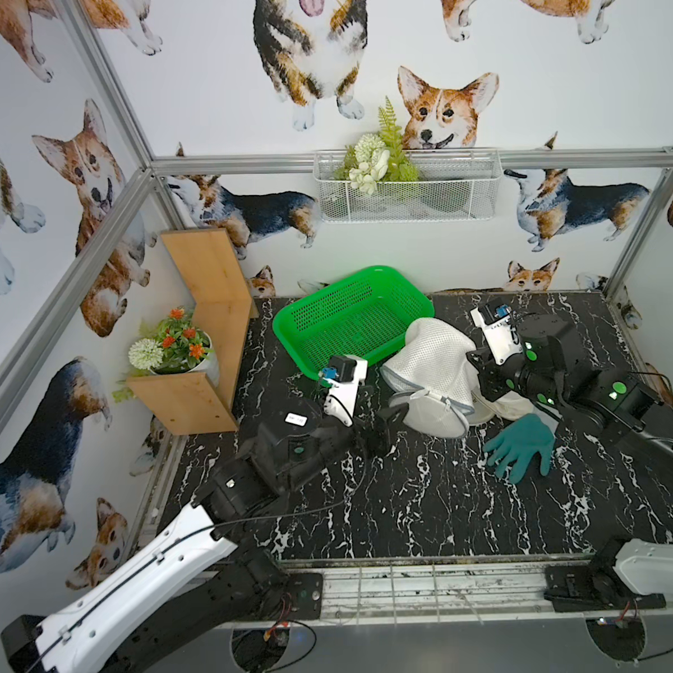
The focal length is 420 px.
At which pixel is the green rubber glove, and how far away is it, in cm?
(528, 434), 94.5 cm
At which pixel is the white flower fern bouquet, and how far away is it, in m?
(384, 156), 0.795 m
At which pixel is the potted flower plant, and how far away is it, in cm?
(175, 345), 84.2 cm
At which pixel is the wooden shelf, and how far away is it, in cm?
(200, 400), 85.7 cm
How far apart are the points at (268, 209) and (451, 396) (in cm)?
66.9
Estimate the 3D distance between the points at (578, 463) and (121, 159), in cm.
116.9
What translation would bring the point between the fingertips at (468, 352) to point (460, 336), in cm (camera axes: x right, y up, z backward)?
-1.6, 2.8, 1.6
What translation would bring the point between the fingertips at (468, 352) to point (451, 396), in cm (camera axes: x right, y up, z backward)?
-2.7, -7.8, -1.7
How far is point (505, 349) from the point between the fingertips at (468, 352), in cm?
10.8
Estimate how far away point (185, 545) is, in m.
0.45
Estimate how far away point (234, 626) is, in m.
0.73
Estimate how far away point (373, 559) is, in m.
0.80
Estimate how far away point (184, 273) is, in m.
1.06
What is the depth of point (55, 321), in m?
0.64
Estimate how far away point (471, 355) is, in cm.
69.6
